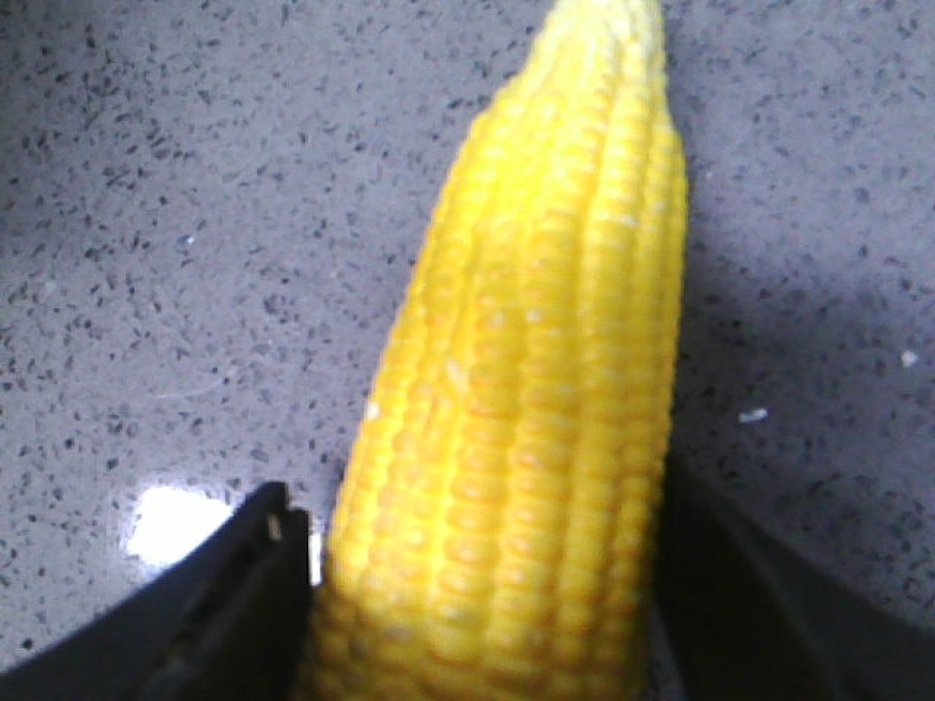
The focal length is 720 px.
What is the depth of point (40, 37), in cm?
17.1
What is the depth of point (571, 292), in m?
0.104
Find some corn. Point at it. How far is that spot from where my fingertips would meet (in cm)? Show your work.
Where the fingertips would meet: at (481, 531), depth ~ 11.7 cm
Corn: at (488, 555), depth ~ 9.4 cm
Forward = object depth - fingertip depth = 9.4 - 11.7 = -2.3 cm
Right of the fingertips ~ 0.0 cm
Down from the fingertips ~ -0.3 cm
Distance = sqrt(forward**2 + right**2 + down**2) = sqrt((-2.3)**2 + 0.0**2 + (-0.3)**2) = 2.3 cm
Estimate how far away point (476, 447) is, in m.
0.098
